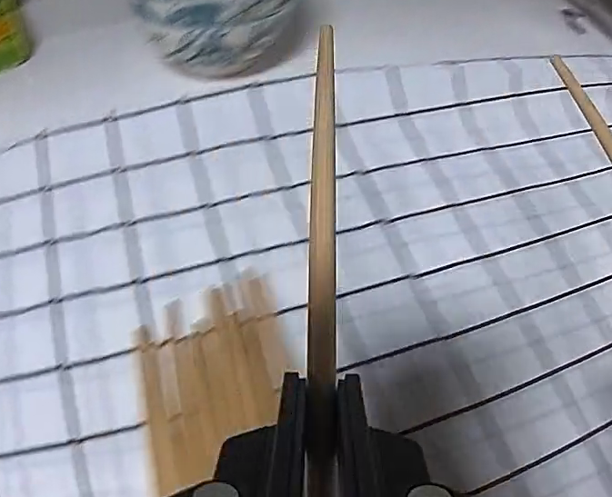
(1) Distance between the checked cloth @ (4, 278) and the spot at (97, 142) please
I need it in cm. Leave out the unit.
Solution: 10.3
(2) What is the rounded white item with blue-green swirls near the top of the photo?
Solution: It looks like the lower part of a patterned pot, such as a vase, bowl or cup.
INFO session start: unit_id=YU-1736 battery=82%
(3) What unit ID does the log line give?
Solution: YU-1736
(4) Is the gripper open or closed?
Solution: The gripper is closed on a thin wooden stick.
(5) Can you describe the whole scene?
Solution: A black gripper holds a thin, tapered wooden stick that looks like a chopstick over a white cloth with dark and grey lines. Several more wooden sticks are bunched at the lower left, and another lies at the right. Behind the cloth is a white surface with a blue-green and white patterned pot and part of a green item at the left edge.
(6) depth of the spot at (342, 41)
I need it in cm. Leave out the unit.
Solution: 42.7
